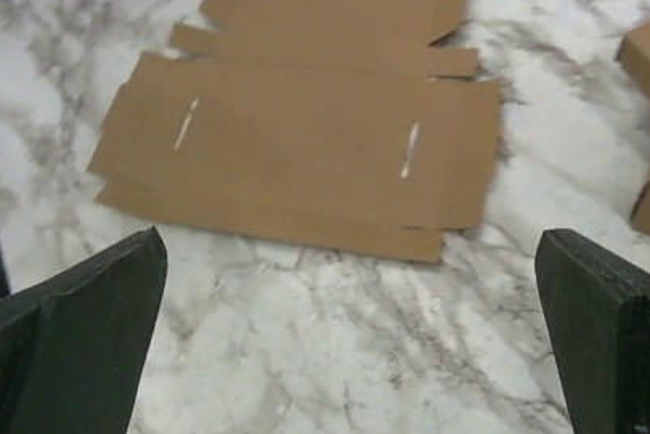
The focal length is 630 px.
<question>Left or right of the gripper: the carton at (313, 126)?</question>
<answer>Left</answer>
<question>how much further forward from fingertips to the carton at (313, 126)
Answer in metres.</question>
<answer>0.270 meters</answer>
